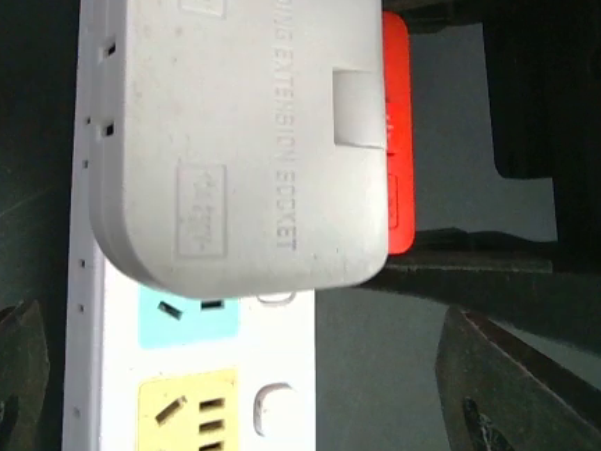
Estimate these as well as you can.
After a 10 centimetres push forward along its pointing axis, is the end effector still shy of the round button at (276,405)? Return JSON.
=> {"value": false}
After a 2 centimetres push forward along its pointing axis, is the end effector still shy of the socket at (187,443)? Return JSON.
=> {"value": true}
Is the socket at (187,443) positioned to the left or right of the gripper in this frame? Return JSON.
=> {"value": "left"}
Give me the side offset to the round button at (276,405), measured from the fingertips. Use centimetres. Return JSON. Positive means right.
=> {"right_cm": 1.0}
